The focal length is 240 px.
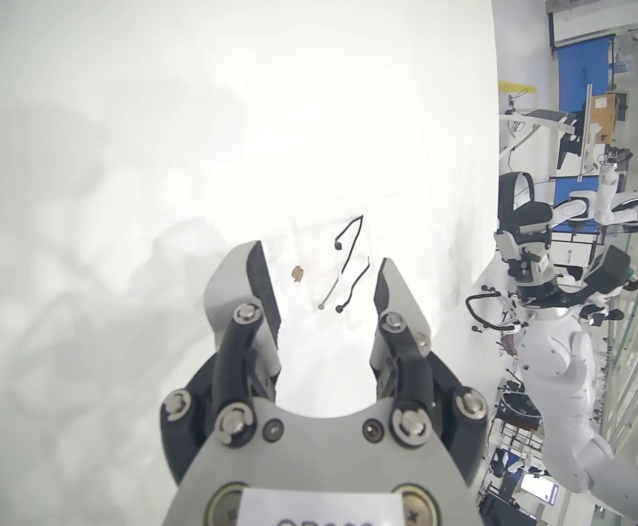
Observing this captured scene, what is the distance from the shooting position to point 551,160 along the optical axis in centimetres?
327.3

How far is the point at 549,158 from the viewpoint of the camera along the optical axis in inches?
128.15

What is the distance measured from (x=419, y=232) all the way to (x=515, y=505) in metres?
7.334

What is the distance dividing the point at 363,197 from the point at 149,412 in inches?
9.44

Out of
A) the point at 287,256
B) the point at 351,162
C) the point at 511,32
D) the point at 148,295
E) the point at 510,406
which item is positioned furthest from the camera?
the point at 510,406

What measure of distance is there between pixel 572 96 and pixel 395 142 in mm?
5226

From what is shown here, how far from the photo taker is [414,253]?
32.5cm

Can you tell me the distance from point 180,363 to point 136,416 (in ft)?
0.123

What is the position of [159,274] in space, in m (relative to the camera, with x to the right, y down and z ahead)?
(-0.096, 0.007, 0.135)

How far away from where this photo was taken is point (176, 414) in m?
0.065

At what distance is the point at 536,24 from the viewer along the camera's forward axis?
276.5cm

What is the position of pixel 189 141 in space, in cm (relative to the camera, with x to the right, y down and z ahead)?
(-7.9, -7.1, 13.5)

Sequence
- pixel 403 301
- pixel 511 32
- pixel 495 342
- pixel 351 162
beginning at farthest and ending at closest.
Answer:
pixel 495 342 → pixel 511 32 → pixel 351 162 → pixel 403 301

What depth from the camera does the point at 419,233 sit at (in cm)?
32.8

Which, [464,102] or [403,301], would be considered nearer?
[403,301]

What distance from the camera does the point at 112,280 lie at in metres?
0.121

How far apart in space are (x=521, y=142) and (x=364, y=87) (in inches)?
120.95

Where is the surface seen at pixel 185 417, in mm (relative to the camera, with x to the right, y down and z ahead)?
(-39, 44, 65)

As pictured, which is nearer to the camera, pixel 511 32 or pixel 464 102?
pixel 464 102

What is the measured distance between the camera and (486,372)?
3.275m

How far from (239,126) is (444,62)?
325 mm

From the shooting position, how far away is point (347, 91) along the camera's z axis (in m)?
0.206

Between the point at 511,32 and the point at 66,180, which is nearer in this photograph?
the point at 66,180
